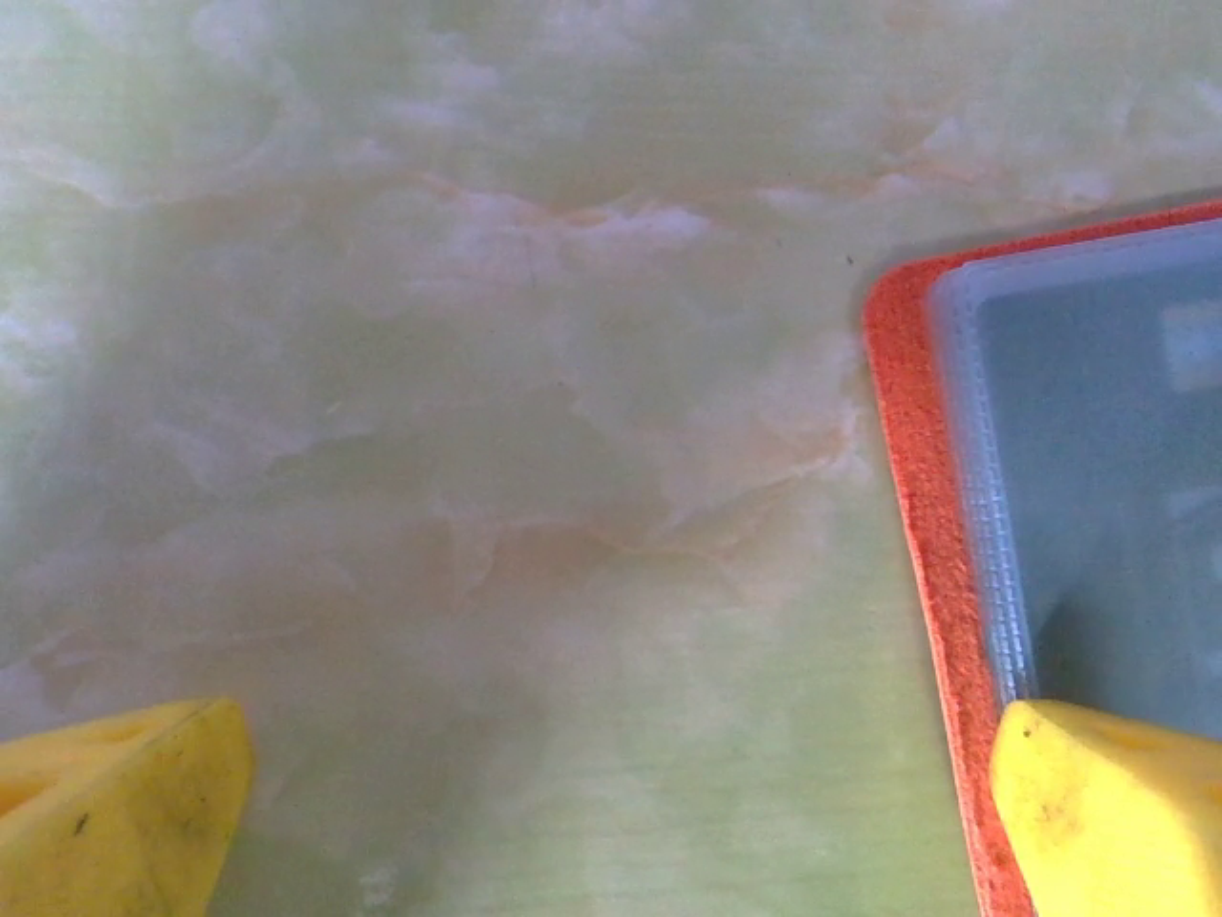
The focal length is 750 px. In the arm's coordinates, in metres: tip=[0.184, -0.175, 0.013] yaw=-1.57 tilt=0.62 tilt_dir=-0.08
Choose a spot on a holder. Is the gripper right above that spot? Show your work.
Holder: pixel (1070, 497)
Spot straight below the gripper: (618, 687)
Offset right in the picture ~ 0.059 m
Offset up in the picture ~ 0.026 m
Picture right, in the arm's axes = (cos(yaw), sin(yaw)) = (cos(-1.57), sin(-1.57)) = (0.001, -1.000)
Picture up, in the arm's axes = (-sin(yaw), cos(yaw)) = (1.000, 0.001)
Move = offset right * picture right + offset up * picture up = 0.059 * (0.001, -1.000) + 0.026 * (1.000, 0.001) = (0.026, -0.059) m
New position = tip + move = (0.184, -0.175) + (0.026, -0.059) = (0.210, -0.234) m
Length of the move = sqrt(0.026**2 + (-0.059)**2) = 0.064 m
Lined up (within 0.02 m)? 0.064 >= 0.02, so no
